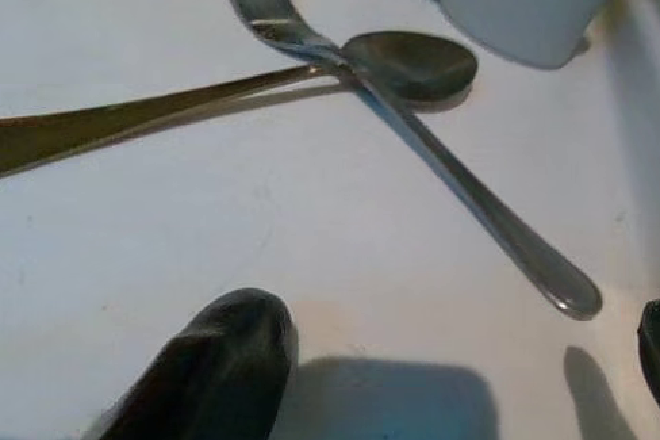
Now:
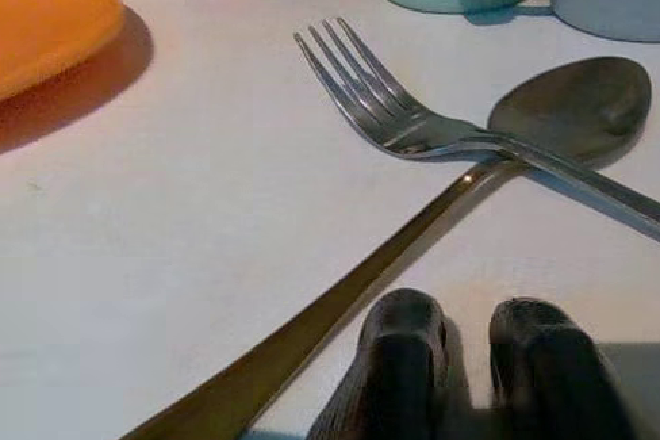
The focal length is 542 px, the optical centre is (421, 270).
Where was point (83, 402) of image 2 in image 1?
out of view
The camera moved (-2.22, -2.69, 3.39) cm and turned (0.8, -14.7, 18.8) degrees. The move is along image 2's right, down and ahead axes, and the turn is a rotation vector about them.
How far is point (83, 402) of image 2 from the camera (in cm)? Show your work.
In image 1: out of view, so can't triangulate
Estimated depth ≈ 9.7 cm
